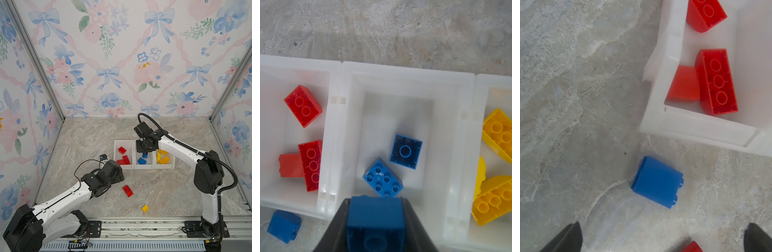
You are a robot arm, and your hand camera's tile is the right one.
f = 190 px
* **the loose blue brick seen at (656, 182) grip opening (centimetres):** 4.0
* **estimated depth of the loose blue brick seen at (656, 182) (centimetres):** 16.7
